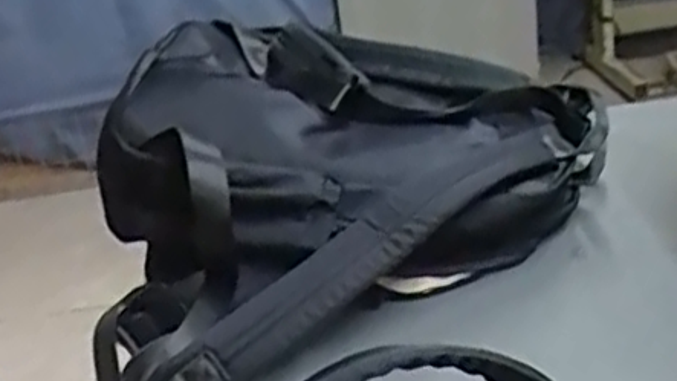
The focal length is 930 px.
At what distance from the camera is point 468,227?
0.71m

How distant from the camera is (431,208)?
707 millimetres

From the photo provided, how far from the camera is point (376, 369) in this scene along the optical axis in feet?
1.16

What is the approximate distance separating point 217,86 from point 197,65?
4.5 centimetres

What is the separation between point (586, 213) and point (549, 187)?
13.1cm

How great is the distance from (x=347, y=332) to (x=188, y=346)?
0.14 metres

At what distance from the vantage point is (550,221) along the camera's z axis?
768 mm

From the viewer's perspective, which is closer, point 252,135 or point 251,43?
point 252,135

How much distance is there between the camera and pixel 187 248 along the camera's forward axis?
716 millimetres

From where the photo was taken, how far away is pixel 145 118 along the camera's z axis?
0.77 meters

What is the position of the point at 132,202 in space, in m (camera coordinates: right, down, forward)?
(-0.171, 0.010, 0.780)

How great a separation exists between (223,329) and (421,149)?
248 mm

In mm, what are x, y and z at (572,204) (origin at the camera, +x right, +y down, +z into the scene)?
(218, 13, 861)

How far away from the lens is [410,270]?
0.73 metres

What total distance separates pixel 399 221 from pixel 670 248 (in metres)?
0.25

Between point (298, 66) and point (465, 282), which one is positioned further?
point (298, 66)

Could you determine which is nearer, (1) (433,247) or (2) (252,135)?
(1) (433,247)

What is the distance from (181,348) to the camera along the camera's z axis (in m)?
0.66

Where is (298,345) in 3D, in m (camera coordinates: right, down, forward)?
(-0.028, 0.110, 0.667)

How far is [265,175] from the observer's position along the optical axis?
73.3 centimetres

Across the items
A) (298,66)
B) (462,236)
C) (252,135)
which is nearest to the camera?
(462,236)

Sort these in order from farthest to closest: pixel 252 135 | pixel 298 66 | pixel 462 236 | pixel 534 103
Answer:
1. pixel 298 66
2. pixel 534 103
3. pixel 252 135
4. pixel 462 236

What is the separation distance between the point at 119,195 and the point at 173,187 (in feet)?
0.31
